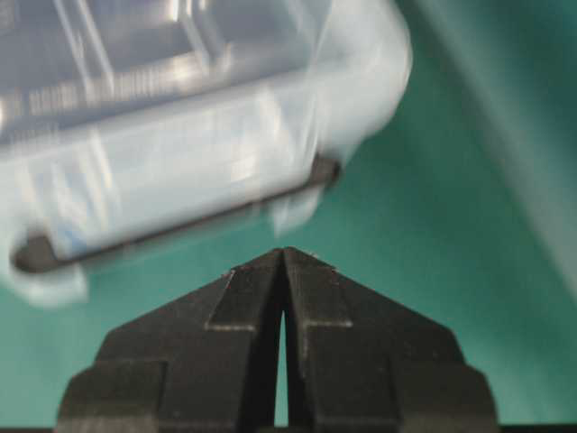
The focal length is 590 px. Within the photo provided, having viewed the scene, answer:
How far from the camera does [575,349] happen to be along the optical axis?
26.1cm

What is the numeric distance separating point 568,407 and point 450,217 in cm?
9.7

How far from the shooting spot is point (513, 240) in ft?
0.917

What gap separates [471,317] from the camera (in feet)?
0.858

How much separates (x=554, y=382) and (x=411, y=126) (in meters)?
0.137

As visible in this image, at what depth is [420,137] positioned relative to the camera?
29.6cm

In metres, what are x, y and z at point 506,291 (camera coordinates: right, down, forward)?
(0.101, 0.031, 0.269)

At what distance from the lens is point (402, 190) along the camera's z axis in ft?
0.932

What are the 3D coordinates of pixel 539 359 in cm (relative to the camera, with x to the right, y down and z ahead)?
(11.2, 5.9, 25.7)

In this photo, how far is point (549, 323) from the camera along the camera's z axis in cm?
26.4

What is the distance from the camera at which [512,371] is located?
254 millimetres

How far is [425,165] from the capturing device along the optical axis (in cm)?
29.0

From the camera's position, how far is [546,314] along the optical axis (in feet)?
0.872

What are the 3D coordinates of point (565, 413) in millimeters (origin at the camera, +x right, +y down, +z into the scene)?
(120, 81, 249)
